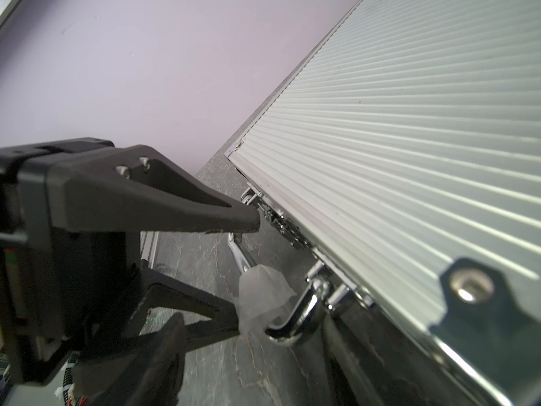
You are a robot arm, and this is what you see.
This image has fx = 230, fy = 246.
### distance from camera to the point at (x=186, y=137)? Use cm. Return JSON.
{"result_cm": 50.2}

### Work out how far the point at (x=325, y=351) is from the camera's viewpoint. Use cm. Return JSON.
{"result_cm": 8.5}

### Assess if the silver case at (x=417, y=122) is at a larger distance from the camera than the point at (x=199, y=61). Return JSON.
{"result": false}

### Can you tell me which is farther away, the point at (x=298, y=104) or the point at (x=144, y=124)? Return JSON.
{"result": "point at (x=144, y=124)"}

